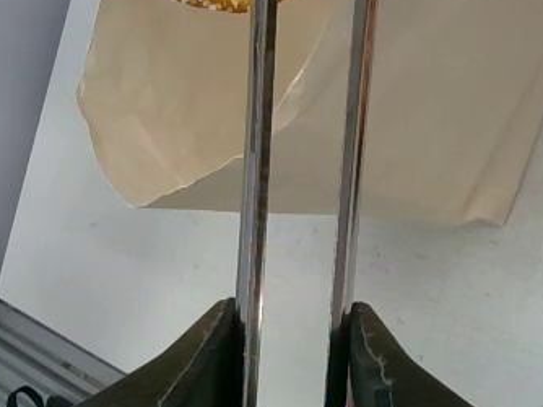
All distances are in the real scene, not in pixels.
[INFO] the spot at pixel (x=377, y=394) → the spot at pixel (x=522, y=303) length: 16 inches
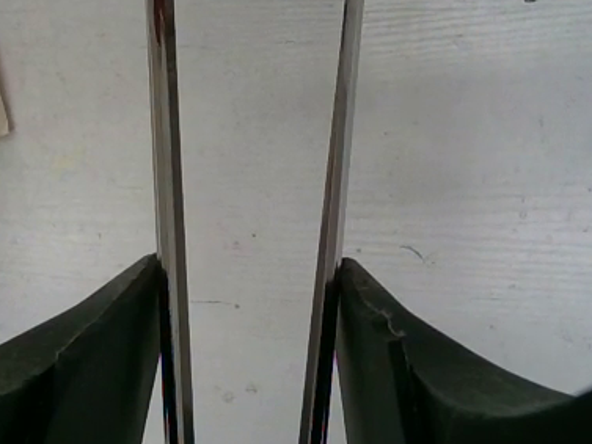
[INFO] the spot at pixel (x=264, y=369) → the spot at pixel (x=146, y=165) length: 5 inches
